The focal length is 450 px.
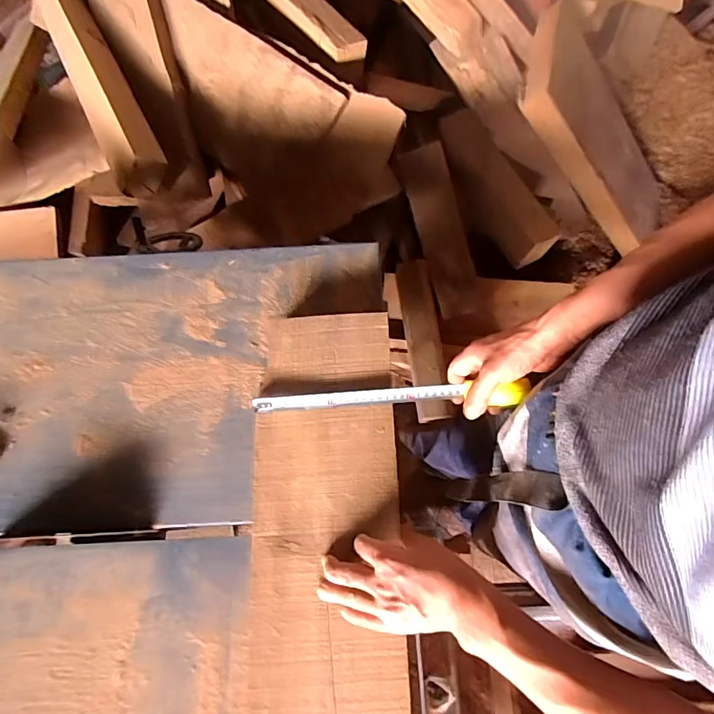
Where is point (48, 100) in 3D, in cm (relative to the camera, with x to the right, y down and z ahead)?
(-77.2, -64.2, 112.8)

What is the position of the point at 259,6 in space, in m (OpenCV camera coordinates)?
(-0.257, -0.928, 1.191)

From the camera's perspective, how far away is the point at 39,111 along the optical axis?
111.6 centimetres

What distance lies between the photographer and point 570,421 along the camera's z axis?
0.337 m

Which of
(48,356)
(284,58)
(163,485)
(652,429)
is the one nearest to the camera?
(652,429)

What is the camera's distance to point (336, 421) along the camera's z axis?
56.7 centimetres

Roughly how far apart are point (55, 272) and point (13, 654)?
50.7 cm

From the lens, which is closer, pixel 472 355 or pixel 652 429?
pixel 652 429

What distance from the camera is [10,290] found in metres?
0.683

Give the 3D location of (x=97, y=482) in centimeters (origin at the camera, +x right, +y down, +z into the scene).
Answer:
(-34.2, 16.6, 59.2)

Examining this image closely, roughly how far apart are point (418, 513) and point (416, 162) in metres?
0.915

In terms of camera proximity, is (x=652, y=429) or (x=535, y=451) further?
(x=535, y=451)

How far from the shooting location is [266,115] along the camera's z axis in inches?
40.23

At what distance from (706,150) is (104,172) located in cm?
174.1

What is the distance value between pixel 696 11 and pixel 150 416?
2242 millimetres

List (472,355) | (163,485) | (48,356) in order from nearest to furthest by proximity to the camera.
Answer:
(472,355)
(163,485)
(48,356)

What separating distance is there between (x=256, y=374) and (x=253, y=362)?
0.019 meters

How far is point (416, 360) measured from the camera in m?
1.148

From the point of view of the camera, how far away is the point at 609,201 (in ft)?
3.754

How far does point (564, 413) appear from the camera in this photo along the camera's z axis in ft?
1.126

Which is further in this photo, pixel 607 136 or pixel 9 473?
pixel 607 136

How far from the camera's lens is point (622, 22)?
4.053 ft

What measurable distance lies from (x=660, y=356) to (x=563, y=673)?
9.98 inches
